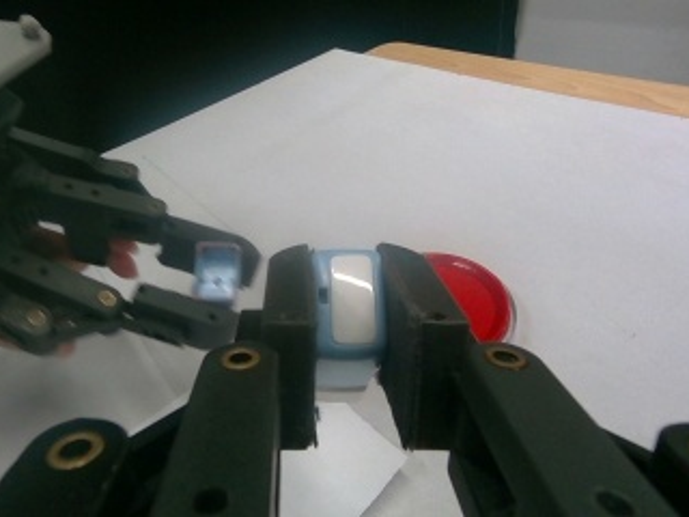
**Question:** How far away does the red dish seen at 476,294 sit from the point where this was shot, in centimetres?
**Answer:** 24.1 centimeters.

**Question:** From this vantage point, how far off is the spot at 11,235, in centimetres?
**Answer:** 15.5 centimeters.

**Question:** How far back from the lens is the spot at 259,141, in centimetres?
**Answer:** 43.9 centimeters.

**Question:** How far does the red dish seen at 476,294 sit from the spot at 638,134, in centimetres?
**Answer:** 21.1 centimeters.

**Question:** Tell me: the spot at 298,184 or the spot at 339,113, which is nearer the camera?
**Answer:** The spot at 298,184.

